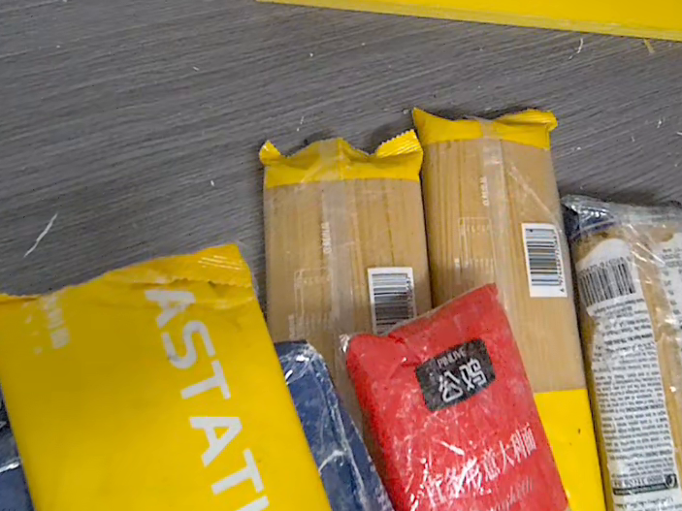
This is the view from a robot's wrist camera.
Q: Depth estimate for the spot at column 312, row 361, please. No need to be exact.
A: 26 cm, roughly.
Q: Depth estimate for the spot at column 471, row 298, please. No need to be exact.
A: 31 cm, roughly.
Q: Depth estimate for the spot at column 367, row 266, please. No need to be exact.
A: 33 cm, roughly.
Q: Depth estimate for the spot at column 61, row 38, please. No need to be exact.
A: 35 cm, roughly.
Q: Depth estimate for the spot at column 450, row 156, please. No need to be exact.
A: 35 cm, roughly.
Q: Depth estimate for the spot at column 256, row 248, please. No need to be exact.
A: 35 cm, roughly.
